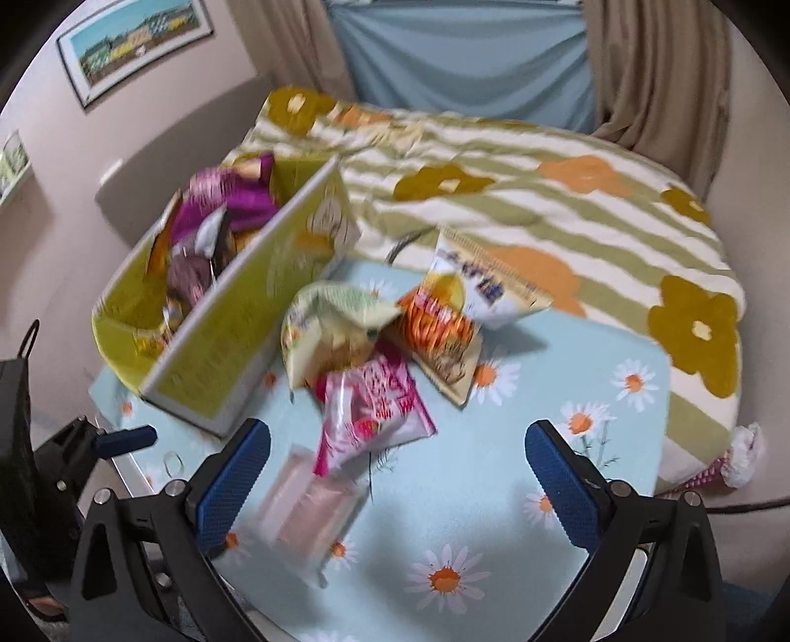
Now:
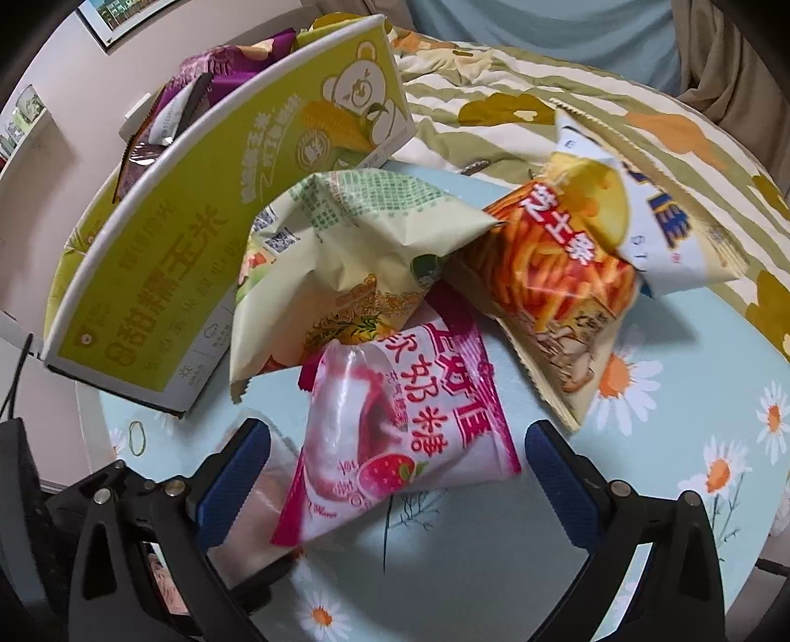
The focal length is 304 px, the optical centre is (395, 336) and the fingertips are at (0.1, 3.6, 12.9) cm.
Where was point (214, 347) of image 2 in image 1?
[244, 387]
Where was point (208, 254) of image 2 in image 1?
[247, 329]
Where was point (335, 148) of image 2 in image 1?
[313, 258]
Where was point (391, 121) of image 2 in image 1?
[345, 232]
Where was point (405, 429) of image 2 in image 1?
[372, 408]
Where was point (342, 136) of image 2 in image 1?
[317, 250]
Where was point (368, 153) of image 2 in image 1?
[331, 256]
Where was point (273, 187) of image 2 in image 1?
[281, 286]
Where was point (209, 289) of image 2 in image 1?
[247, 350]
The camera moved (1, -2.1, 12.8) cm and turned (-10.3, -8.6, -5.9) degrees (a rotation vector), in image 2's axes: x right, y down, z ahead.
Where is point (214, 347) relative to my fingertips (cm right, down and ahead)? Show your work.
In image 1: (244, 387)
Lens distortion: noticeable, but triangulation still works here
With the camera's turn undone = (244, 387) rotated by (10.3, 8.6, 5.9) degrees = (297, 318)
Disparity in x = 297 - 214 = 83 px
Pixels from centre = 297 - 395 = -98 px
Depth = (focal length * move right - pixels from centre * move ahead) / disparity = (304 * 1 - (-98) * 12.8) / 83 = (304 - (-1254.4)) / 83 = 1558.4 / 83 = 18.8 cm
Right of the camera ≈ -12.9 cm
Down from the camera ≈ 0.8 cm
From the fingertips = (right, down, depth) - fingertips = (-12.9, 0.8, 18.8) - (0.1, 3.6, 12.9) = (-13.0, -2.8, 5.9) cm
If I closed now, would that point be between the fingertips? no
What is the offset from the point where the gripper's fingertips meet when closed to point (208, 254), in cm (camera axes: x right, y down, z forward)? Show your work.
In image 1: (247, 329)
Lens distortion: too large to triangulate
Depth by eye ≈ 13.8 cm
Right of the camera ≈ -10.2 cm
Down from the camera ≈ -4.5 cm
From the fingertips = (right, down, depth) - fingertips = (-10.2, -4.5, 13.8) - (0.1, 3.6, 12.9) = (-10.3, -8.1, 0.9) cm
If I closed now, would that point be between the fingertips? no
